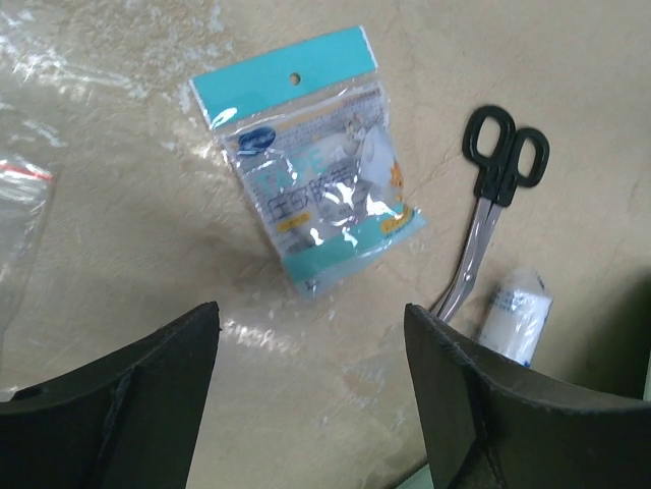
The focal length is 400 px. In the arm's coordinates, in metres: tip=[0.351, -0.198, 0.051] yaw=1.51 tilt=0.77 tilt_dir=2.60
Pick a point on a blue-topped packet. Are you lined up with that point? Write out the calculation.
Blue-topped packet: at (297, 114)
Going straight down, the gripper lands at: (280, 289)
Error right in the picture ≈ 0.006 m
Error up in the picture ≈ 0.076 m
Picture right, in the arm's axes = (cos(yaw), sin(yaw)) = (cos(1.51), sin(1.51)) = (0.061, 0.998)
Picture up, in the arm's axes = (-sin(yaw), cos(yaw)) = (-0.998, 0.061)
Move = error right × picture right + error up × picture up = 0.006 × (0.061, 0.998) + 0.076 × (-0.998, 0.061) = (-0.075, 0.011) m
New position = tip + move = (0.351, -0.198) + (-0.075, 0.011) = (0.276, -0.187) m
Length of the move = √((-0.075)² + 0.011²) = 0.076 m
Lined up (within 0.02 m)? 0.076 ≥ 0.02, so no
